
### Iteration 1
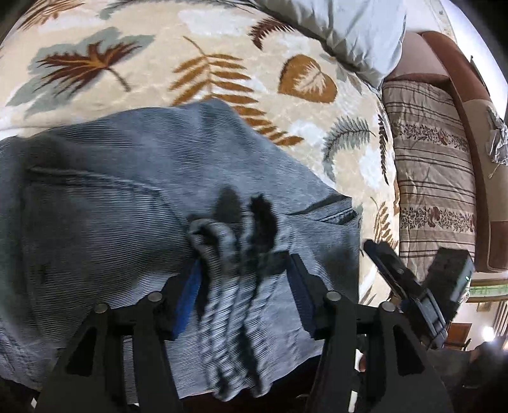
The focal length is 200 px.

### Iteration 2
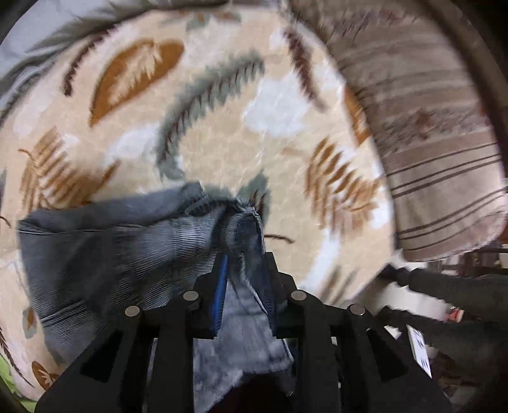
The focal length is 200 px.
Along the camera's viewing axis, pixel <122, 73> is 7 in out.
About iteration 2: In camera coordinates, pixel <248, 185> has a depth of 8 in.
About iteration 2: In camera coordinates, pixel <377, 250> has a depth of 11 in.
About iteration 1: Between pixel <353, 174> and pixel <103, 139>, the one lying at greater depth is pixel <353, 174>.
